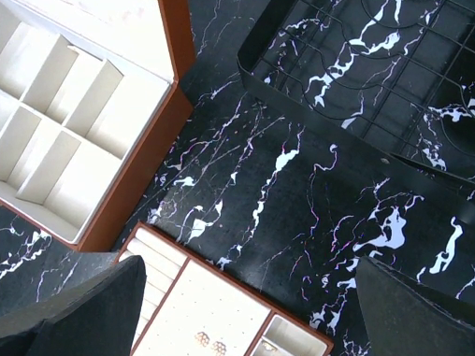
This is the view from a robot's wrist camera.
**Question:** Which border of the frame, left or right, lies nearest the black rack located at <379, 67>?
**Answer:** right

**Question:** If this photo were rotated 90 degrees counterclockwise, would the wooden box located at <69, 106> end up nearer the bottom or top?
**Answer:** bottom

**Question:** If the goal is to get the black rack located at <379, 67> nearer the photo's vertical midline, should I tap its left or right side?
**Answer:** right

